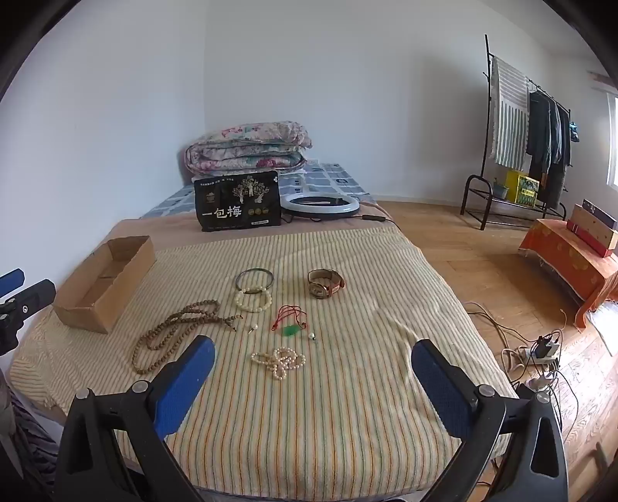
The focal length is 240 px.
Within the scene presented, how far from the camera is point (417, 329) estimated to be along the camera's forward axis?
1.042 ft

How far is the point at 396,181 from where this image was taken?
1819 mm

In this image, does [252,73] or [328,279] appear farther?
[252,73]

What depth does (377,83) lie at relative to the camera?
135.5cm

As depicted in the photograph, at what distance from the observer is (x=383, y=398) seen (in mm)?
234

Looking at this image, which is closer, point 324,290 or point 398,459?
point 398,459

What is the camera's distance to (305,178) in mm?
1204

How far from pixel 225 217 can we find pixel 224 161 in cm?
81.4

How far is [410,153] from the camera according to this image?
5.509 ft

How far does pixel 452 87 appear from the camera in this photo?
131.1cm

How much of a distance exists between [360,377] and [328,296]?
15.4cm

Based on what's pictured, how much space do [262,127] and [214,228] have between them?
85.6 centimetres

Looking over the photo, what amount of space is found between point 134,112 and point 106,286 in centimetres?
82.7

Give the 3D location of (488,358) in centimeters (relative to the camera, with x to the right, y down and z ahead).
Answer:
(26.5, 13.5, 26.3)

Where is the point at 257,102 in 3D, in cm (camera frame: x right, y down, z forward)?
(-39.3, -122.4, 141.3)

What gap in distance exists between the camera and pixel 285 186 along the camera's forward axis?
3.512 ft

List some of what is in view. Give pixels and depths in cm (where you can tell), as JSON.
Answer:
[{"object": "pearl strand", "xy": [279, 361]}, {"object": "watch", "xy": [325, 284], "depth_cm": 41.4}, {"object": "box", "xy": [104, 284]}, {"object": "power strip", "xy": [546, 361]}]

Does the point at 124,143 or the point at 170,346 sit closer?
the point at 170,346
